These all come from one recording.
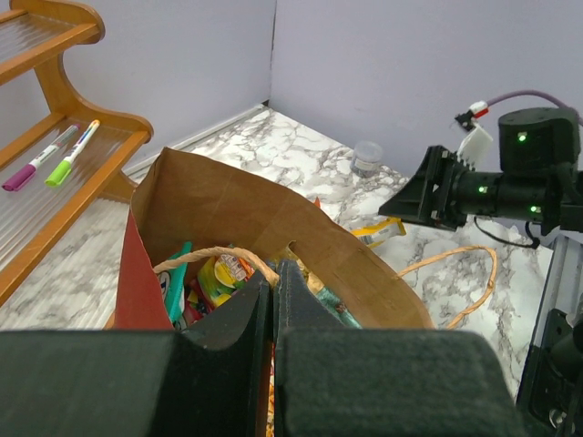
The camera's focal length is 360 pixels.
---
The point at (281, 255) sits 36.4cm from the camera.
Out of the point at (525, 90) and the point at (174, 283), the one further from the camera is the point at (525, 90).
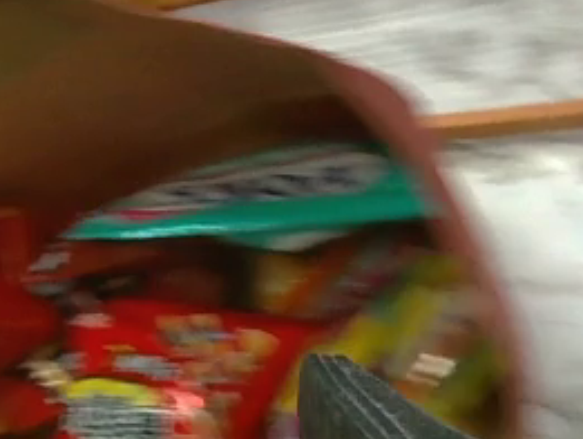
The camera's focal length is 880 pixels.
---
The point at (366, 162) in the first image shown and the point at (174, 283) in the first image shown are 51.7cm apart.
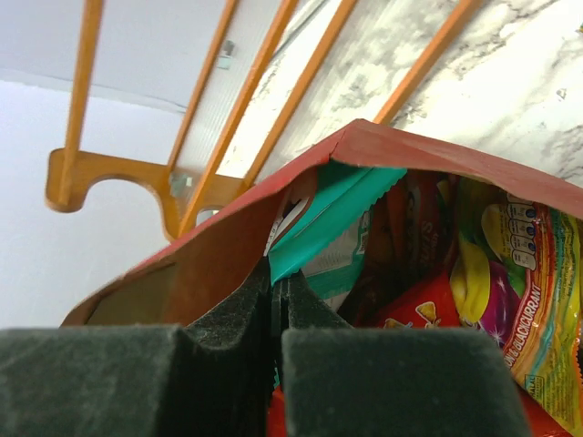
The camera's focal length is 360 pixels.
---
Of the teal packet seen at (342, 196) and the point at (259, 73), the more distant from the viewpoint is the point at (259, 73).
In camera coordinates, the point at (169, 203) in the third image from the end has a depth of 30.7cm.
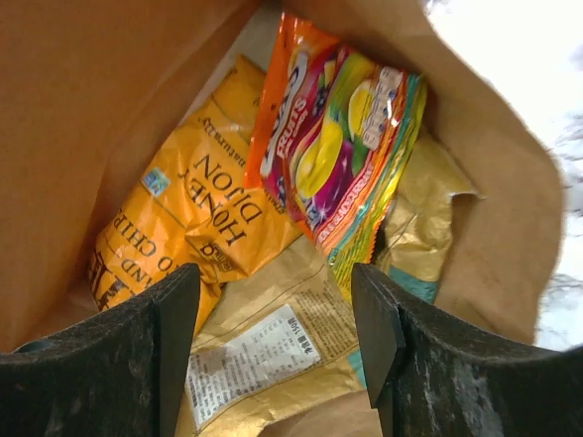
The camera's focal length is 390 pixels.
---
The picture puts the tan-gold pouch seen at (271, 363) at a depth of 25.7cm.
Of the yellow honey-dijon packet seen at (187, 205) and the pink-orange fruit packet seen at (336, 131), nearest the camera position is the pink-orange fruit packet.
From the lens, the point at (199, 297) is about 14.2cm away.
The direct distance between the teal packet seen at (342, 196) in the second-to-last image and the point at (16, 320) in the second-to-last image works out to 66.8cm.
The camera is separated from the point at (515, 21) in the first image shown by 56.7cm.
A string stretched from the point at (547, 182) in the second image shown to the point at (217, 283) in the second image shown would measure 21.3cm.
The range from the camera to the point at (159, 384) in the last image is 10.0cm.
